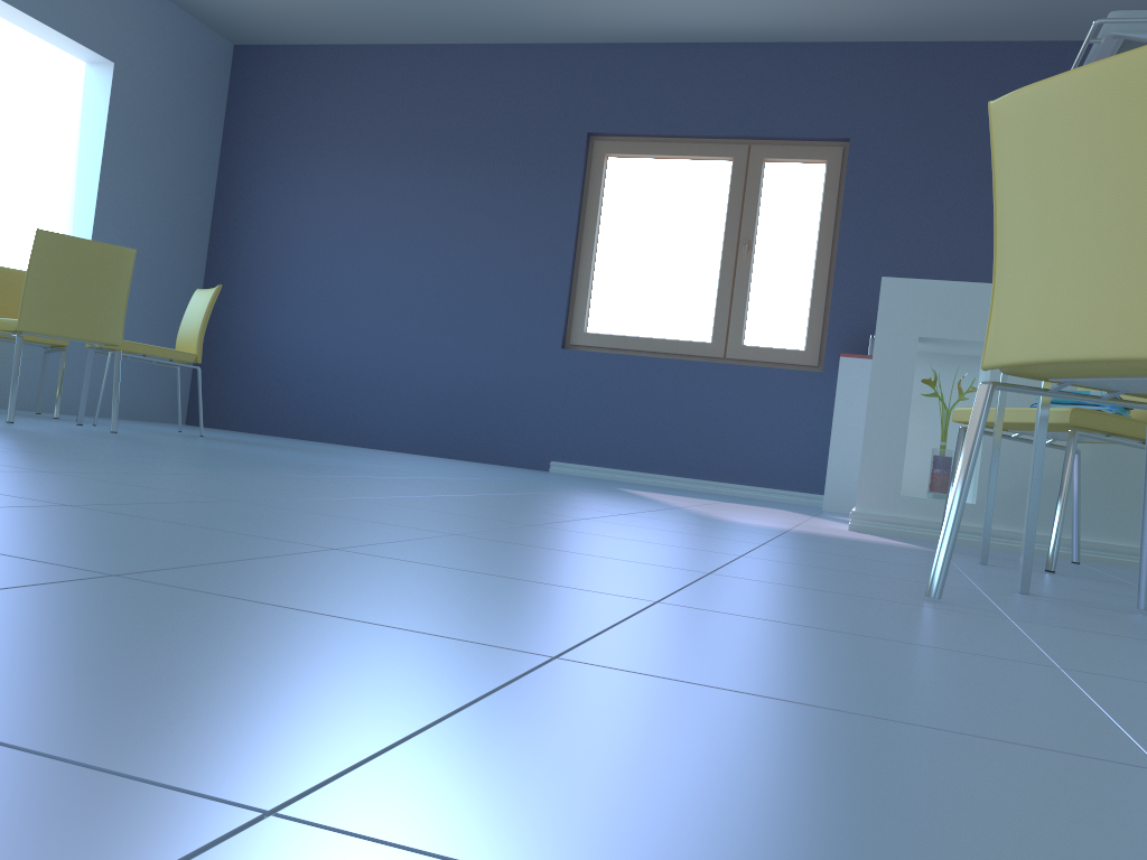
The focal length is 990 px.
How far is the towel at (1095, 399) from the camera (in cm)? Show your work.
Edge pixels: (1059, 397), (1141, 407)
True size ~ 20.8 cm
Size in pixels = sqrt((1141 - 1059)**2 + (407 - 397)**2) = 83 px
Depth = focal length * true size / size in pixels = 990 * 20.8 / 83 = 248.1 cm
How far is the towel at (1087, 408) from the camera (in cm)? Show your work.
Edge pixels: (1031, 405), (1131, 412)
True size ~ 25.2 cm
Size in pixels = sqrt((1131 - 1031)**2 + (412 - 405)**2) = 100 px
Depth = focal length * true size / size in pixels = 990 * 25.2 / 100 = 249.5 cm
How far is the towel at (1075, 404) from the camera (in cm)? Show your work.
Edge pixels: (1034, 402), (1130, 410)
True size ~ 24.3 cm
Size in pixels = sqrt((1130 - 1034)**2 + (410 - 402)**2) = 96 px
Depth = focal length * true size / size in pixels = 990 * 24.3 / 96 = 250.6 cm
